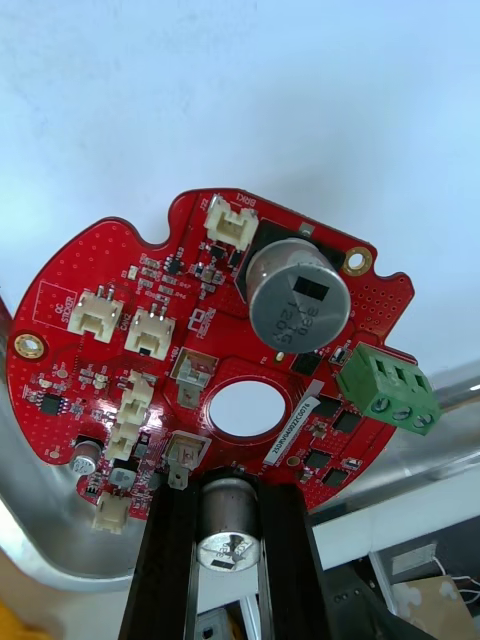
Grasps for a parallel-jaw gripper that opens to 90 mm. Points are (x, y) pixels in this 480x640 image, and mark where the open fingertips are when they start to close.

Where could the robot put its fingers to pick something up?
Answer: [[225, 347], [306, 184]]

